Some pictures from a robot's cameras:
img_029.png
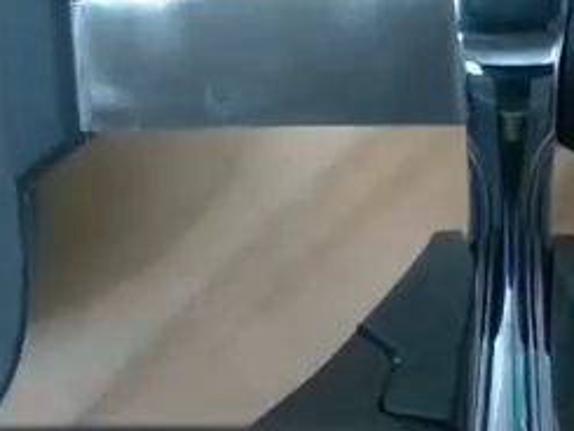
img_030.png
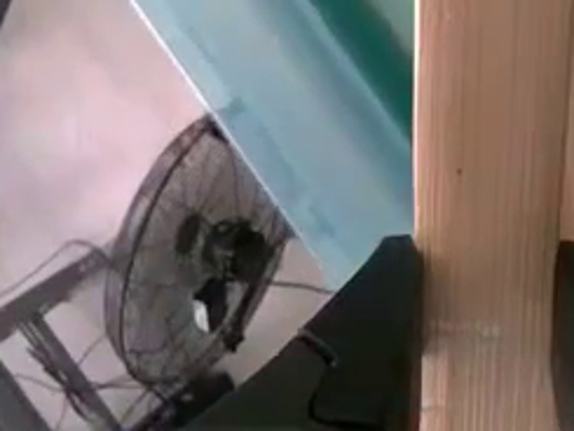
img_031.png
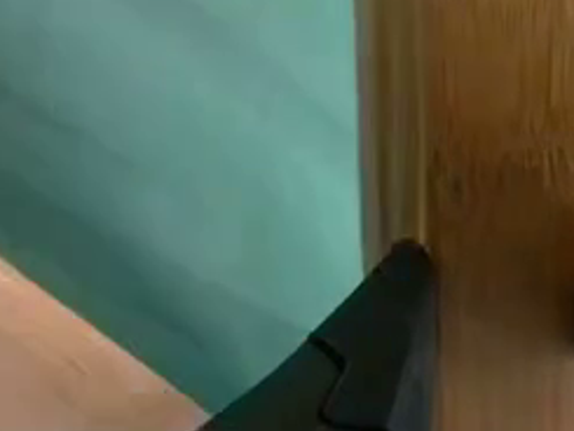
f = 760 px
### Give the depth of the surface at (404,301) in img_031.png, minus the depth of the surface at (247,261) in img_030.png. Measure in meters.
-1.251 meters.

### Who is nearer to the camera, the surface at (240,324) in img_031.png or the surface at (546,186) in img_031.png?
The surface at (546,186) in img_031.png.

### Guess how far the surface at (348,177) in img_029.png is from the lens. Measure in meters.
0.138 meters.

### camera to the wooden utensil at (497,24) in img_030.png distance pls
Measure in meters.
0.084 meters.

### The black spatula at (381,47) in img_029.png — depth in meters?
0.096 meters.

